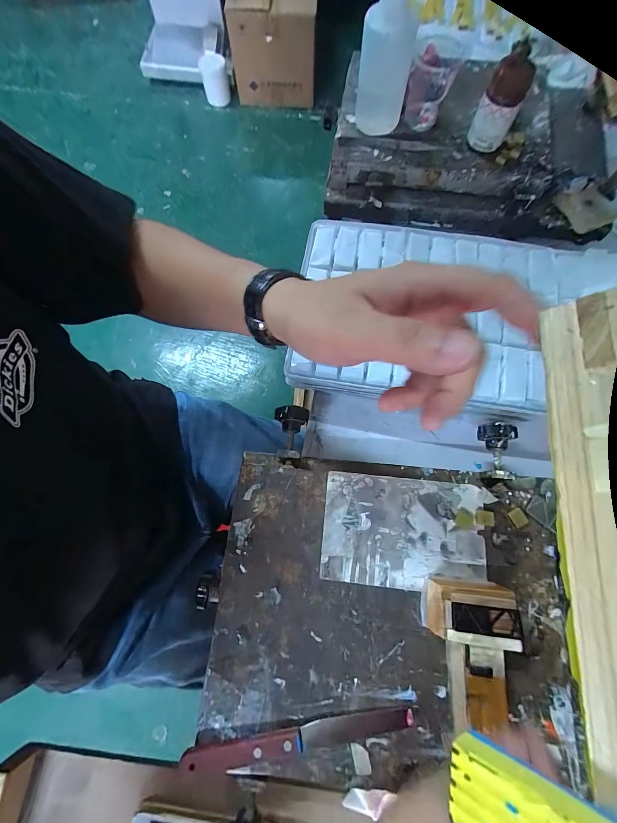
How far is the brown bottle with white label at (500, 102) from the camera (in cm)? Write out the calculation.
Edge pixels: (529, 41), (477, 152)
True size ≈ 15.2 cm
Size in the image = √((529 - 477)² + (152 - 41)²) = 123 px
Focal length ≈ 320 px
Depth = focal length · true size / size in the image = 320 · 15.2 / 123 = 39.5 cm
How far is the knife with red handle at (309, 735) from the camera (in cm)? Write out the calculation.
Edge pixels: (178, 767), (413, 713)
True size ≈ 19.0 cm
Size in the image = √((413 - 178)² + (767 - 713)²) = 241 px
Depth = focal length · true size / size in the image = 320 · 19.0 / 241 = 25.2 cm
